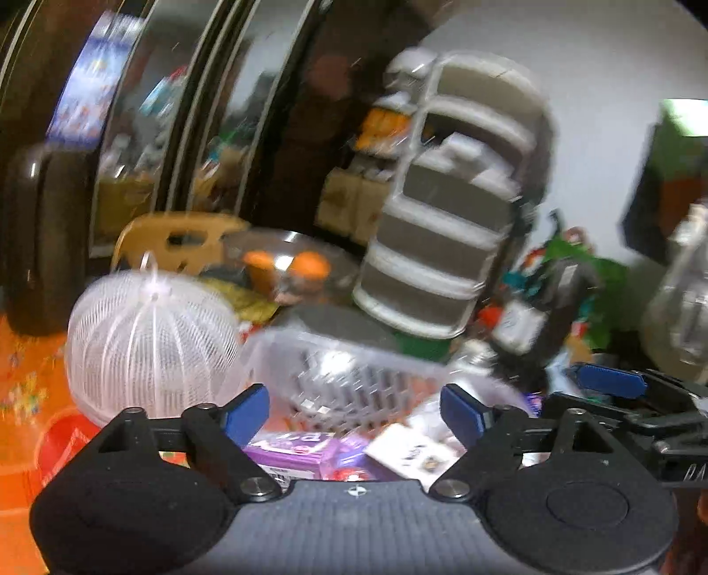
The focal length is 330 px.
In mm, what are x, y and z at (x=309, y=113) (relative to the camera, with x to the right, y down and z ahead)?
(-164, -753, 1068)

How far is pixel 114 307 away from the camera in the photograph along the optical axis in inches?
10.57

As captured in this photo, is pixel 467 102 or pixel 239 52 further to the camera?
pixel 239 52

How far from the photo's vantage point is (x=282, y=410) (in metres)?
0.323

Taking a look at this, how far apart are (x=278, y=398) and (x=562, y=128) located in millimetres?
1400

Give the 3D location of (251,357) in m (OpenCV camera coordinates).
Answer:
(-0.081, 0.035, 0.252)

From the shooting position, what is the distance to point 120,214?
33.42 inches

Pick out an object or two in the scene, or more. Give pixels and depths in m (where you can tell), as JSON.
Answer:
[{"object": "white mesh dome cover", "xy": [151, 340]}, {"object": "white Kent pack", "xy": [414, 456], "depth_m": 0.233}, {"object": "purple box", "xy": [292, 451], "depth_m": 0.196}, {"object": "clear plastic basket", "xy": [354, 367]}]

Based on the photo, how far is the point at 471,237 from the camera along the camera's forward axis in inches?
20.74

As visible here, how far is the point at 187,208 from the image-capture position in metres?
0.935

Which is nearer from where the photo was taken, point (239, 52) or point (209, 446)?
point (209, 446)

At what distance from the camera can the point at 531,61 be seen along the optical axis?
974mm

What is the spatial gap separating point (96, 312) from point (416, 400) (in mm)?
344

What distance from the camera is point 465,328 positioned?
2.004ft

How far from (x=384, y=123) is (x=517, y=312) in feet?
3.421

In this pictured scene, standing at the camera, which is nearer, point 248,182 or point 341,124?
point 248,182

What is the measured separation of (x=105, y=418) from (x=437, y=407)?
332 millimetres

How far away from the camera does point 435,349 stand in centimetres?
59.6
